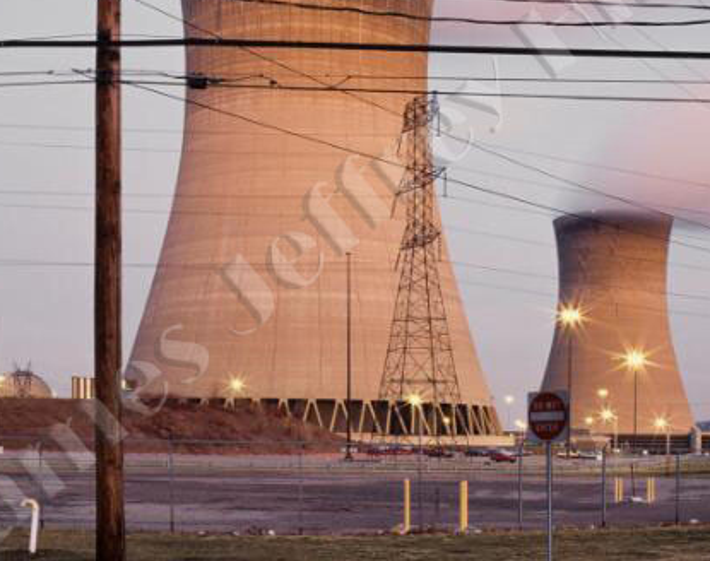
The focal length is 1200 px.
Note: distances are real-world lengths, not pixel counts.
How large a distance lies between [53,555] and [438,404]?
47.5m

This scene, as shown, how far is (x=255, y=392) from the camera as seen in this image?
59101 millimetres

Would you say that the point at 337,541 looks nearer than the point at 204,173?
Yes

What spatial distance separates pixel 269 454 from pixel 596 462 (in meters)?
19.7

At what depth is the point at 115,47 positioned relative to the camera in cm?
1344

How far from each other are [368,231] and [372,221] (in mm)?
556

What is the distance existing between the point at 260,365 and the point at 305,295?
13.5 feet

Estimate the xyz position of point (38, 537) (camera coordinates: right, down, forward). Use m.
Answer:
(-5.64, 4.58, 21.62)

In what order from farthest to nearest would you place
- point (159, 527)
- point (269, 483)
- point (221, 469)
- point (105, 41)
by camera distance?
point (221, 469), point (269, 483), point (159, 527), point (105, 41)

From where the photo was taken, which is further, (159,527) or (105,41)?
(159,527)

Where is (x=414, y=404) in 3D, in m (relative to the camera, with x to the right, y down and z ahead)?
(3.24, 6.70, 65.29)

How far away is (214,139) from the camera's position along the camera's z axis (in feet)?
174

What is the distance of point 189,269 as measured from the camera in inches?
2206

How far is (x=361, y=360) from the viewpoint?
201ft

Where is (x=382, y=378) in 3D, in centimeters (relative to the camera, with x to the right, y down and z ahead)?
(140, 500, 6143)

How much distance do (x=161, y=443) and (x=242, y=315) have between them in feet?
35.3

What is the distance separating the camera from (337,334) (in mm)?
60057

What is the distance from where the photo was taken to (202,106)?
51.6 meters

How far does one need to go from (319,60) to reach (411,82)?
569 cm

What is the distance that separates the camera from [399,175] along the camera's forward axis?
58041 mm

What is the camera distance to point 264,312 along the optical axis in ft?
193

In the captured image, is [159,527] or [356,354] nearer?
[159,527]

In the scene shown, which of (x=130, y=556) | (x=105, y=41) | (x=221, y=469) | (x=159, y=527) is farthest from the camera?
(x=221, y=469)
